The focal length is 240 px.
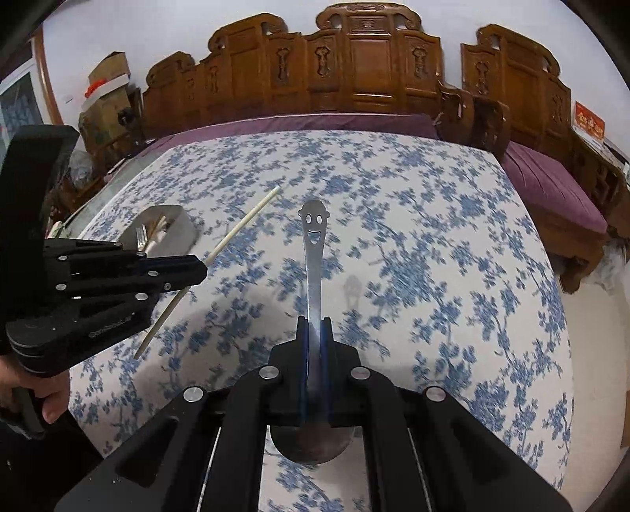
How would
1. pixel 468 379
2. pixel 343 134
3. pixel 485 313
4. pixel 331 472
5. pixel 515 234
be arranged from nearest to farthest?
pixel 331 472 < pixel 468 379 < pixel 485 313 < pixel 515 234 < pixel 343 134

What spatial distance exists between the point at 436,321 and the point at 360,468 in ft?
0.529

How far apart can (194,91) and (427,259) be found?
1.734m

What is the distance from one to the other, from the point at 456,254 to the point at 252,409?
299 millimetres

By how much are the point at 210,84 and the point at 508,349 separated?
5.840ft

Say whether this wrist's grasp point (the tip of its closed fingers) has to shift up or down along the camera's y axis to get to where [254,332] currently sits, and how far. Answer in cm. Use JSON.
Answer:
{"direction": "down", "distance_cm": 3.3}

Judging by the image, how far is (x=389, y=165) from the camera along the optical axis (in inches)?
16.82

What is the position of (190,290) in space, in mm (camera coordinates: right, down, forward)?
(-162, 32, 290)

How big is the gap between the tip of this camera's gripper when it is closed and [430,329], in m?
0.151

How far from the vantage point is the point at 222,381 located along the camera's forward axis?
21.0 cm

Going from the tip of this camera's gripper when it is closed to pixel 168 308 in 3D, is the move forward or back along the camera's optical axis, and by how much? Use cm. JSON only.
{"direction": "forward", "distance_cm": 4.8}

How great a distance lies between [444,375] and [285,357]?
0.179 m

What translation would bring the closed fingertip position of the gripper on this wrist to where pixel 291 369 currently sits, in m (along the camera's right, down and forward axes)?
(-0.009, 0.002, -0.045)

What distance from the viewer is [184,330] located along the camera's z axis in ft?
0.826

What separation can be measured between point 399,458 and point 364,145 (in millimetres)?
561

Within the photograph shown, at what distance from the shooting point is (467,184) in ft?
1.219

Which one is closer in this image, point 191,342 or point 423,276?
point 191,342

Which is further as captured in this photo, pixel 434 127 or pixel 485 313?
pixel 434 127

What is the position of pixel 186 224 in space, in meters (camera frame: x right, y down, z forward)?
(-0.190, -0.061, 0.323)

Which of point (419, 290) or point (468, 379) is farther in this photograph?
point (419, 290)

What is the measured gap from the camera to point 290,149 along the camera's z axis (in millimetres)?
519

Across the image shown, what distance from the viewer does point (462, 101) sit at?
461 millimetres

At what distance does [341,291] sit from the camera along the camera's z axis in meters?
0.264

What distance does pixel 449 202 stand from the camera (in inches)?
13.37

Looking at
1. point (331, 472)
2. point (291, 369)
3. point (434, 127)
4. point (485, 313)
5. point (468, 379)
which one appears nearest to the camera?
point (291, 369)

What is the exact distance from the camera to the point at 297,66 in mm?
952

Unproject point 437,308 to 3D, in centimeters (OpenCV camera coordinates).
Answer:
(13.2, 4.5, 23.2)
